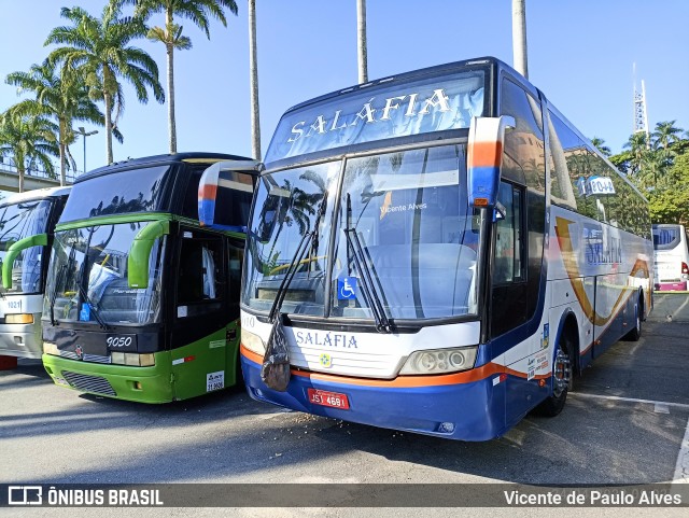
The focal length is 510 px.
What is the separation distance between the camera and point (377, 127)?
4504mm

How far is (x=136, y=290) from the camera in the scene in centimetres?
584

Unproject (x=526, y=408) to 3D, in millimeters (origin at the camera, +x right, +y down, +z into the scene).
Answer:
(1578, 1294, 4395)

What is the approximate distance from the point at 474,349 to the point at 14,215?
8.26 m

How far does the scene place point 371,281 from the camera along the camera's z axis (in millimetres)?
4000

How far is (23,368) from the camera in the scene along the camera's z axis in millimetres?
9203

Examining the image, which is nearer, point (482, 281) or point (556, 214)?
point (482, 281)

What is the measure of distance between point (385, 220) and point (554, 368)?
8.06ft

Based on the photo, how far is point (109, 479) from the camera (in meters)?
4.30

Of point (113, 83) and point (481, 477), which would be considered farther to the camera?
point (113, 83)

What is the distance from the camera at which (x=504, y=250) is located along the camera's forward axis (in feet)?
13.2

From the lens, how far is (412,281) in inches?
154

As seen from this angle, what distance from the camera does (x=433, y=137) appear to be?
4.08 m

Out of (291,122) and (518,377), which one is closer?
(518,377)

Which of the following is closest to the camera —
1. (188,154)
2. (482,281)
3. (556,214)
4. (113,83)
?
(482,281)

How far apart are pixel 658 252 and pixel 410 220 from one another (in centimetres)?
1663

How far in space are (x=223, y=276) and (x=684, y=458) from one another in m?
5.23

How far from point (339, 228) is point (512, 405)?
6.56 ft

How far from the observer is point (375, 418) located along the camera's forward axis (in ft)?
13.0

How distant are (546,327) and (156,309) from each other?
413 cm

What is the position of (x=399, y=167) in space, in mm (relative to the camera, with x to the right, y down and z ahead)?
(455, -751, 4172)

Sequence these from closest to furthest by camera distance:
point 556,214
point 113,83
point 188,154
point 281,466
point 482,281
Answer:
point 482,281 → point 281,466 → point 556,214 → point 188,154 → point 113,83

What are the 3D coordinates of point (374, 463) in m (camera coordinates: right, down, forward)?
(0.26, 1.79, 4.45)
